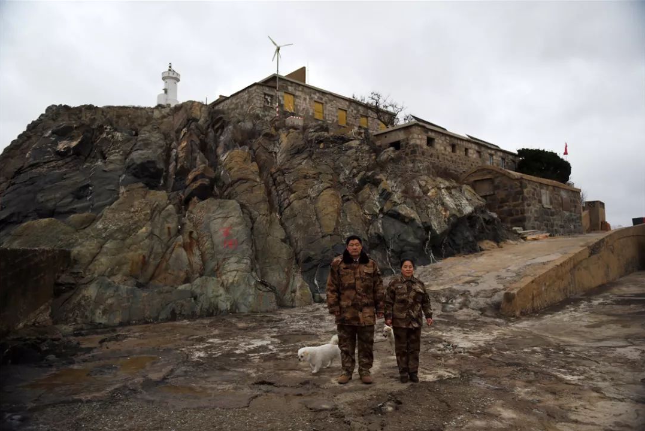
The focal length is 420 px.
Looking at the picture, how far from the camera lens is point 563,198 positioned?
21322 millimetres

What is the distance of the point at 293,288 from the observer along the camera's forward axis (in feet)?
41.6

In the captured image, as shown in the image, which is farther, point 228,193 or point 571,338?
point 228,193

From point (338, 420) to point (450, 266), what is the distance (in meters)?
11.1

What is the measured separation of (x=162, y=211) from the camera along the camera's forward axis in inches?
528

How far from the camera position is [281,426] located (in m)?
3.78

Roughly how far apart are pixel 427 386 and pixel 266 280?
8.29 m

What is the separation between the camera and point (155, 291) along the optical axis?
10.6m

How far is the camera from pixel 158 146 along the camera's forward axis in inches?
700

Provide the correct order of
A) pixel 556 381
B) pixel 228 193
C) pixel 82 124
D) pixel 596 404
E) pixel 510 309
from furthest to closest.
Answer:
1. pixel 82 124
2. pixel 228 193
3. pixel 510 309
4. pixel 556 381
5. pixel 596 404

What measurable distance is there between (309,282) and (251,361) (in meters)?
6.95

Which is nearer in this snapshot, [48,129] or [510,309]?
[510,309]

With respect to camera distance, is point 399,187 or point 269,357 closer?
point 269,357

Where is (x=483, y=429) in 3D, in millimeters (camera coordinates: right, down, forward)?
(1440, 1920, 3726)

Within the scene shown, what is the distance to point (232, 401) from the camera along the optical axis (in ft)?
14.6

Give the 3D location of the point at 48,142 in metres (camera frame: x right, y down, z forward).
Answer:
(-11.88, -3.19, 18.02)

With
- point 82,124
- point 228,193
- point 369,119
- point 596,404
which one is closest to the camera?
point 596,404

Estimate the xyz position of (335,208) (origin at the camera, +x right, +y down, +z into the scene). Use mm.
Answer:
(458, -252, 15149)

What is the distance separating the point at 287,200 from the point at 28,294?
345 inches

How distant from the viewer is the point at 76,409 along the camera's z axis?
4225 millimetres

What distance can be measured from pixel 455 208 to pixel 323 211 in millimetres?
5531

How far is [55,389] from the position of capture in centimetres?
494

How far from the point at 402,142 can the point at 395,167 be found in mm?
2328
